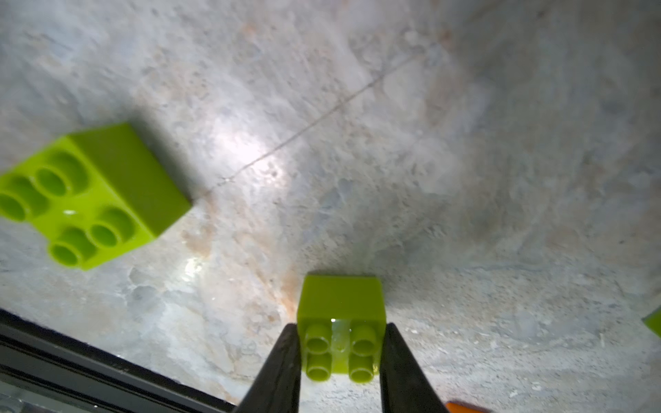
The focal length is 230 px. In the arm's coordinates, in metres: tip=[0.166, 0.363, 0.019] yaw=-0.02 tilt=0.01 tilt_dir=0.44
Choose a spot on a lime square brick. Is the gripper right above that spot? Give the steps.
Lime square brick: pixel (342, 299)
Spot straight below the gripper: (338, 336)
Offset right in the picture ≈ 0.002 m
Offset up in the picture ≈ 0.019 m
Picture right, in the arm's axes = (cos(yaw), sin(yaw)) = (cos(-0.02), sin(-0.02)) = (1.000, -0.020)
Picture up, in the arm's axes = (-sin(yaw), cos(yaw)) = (0.020, 1.000)
Move = offset right × picture right + offset up × picture up = 0.002 × (1.000, -0.020) + 0.019 × (0.020, 1.000) = (0.002, 0.019) m
Goal = tip + move = (0.166, 0.363) + (0.002, 0.019) = (0.168, 0.382) m
Length of the move = √(0.002² + 0.019²) = 0.019 m
Lined up (within 0.02 m)? 0.019 < 0.02, so yes
